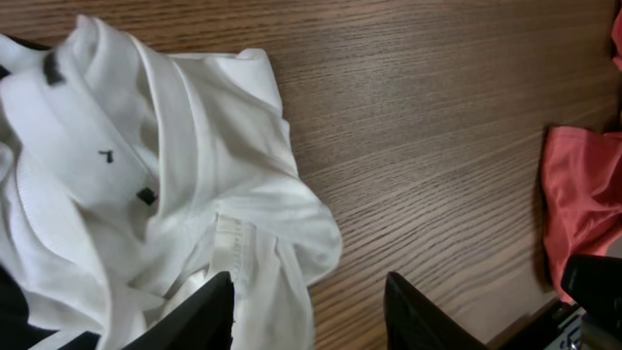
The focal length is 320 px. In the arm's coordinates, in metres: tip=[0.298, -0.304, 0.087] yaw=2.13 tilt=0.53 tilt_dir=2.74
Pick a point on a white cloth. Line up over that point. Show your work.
White cloth: pixel (134, 120)
Going straight down, the gripper lands at: (254, 228)
Offset right in the image ≈ -0.046 m
Offset up in the image ≈ 0.049 m
Image right, in the arm's axes = (cos(yaw), sin(yaw)) = (cos(2.13), sin(2.13)) = (-0.531, 0.848)
Image up, in the arm's axes = (-sin(yaw), cos(yaw)) = (-0.848, -0.531)
Move = offset right · image right + offset up · image up = -0.046 · (-0.531, 0.848) + 0.049 · (-0.848, -0.531) = (-0.017, -0.065) m
Target = tip + move = (0.298, -0.304) + (-0.017, -0.065) = (0.281, -0.369) m
Length of the move = √((-0.017)² + (-0.065)²) = 0.067 m
Lined up to begin with (within 0.02 m)? 0.067 ≥ 0.02, so no
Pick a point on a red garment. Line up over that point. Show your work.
Red garment: pixel (581, 158)
Going straight down, the gripper lands at: (254, 228)
Offset right in the image ≈ 0.380 m
Offset up in the image ≈ 0.015 m
Image right, in the arm's axes = (cos(yaw), sin(yaw)) = (cos(2.13), sin(2.13)) = (-0.531, 0.848)
Image up, in the arm's axes = (-sin(yaw), cos(yaw)) = (-0.848, -0.531)
Move = offset right · image right + offset up · image up = 0.380 · (-0.531, 0.848) + 0.015 · (-0.848, -0.531) = (-0.215, 0.314) m
Target = tip + move = (0.298, -0.304) + (-0.215, 0.314) = (0.083, 0.010) m
Length of the move = √((-0.215)² + 0.314²) = 0.381 m
Lined up to begin with (within 0.02 m)? 0.381 ≥ 0.02, so no
